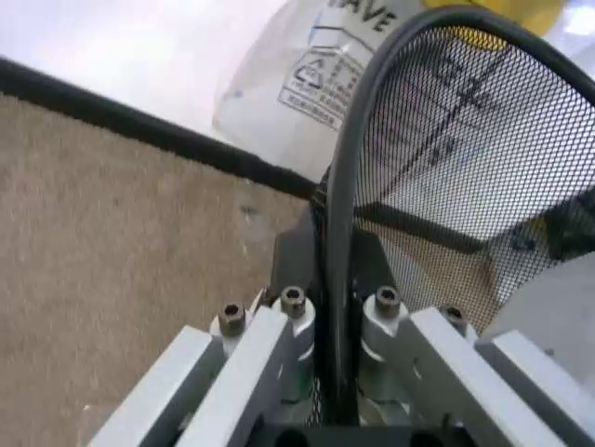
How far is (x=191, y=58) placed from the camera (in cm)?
35.6

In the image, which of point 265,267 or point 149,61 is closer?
point 149,61

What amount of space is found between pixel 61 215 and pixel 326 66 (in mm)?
380

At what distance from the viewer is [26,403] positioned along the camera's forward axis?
13.48 inches

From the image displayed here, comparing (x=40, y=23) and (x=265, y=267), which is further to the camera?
(x=265, y=267)

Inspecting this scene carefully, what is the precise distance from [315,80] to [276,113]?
59mm

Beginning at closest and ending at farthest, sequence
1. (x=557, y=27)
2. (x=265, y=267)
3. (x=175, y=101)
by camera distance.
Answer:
1. (x=557, y=27)
2. (x=175, y=101)
3. (x=265, y=267)

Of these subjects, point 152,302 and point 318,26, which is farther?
point 152,302

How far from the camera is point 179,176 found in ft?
1.656

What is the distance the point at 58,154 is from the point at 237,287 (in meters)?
0.293

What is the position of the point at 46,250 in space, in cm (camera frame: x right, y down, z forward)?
(-32.7, 2.4, 39.0)

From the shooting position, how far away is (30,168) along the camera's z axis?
1.318ft

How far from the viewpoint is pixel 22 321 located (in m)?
0.363

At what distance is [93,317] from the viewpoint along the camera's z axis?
0.394 metres

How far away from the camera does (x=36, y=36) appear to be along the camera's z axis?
33.5 centimetres

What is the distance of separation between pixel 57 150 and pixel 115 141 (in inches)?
2.92

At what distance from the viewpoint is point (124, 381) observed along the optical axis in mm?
388

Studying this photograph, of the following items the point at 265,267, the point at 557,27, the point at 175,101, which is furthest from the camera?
the point at 265,267

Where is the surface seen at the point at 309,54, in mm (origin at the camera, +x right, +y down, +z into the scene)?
(13, -135, 316)

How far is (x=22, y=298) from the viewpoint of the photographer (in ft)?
1.210

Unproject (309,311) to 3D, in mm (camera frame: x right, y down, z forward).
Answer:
(4, 19, 89)

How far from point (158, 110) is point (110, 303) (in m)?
0.207

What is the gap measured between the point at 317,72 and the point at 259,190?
0.893ft
